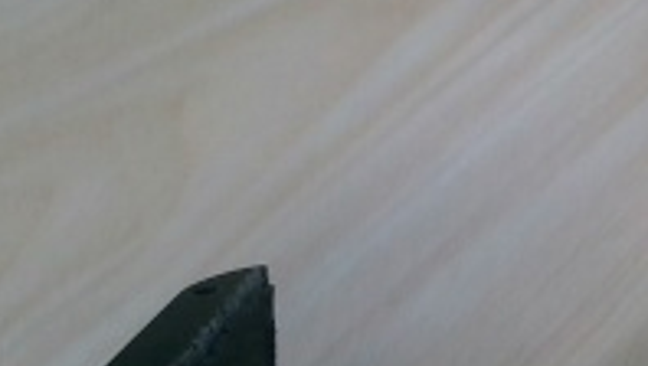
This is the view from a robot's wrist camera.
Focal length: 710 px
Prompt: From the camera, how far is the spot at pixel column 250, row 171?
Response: 145 millimeters

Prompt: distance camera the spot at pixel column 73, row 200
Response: 146 millimeters

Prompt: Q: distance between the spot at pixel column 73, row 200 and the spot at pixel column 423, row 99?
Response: 71 millimeters

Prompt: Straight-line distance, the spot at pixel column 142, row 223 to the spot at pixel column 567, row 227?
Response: 81 millimeters

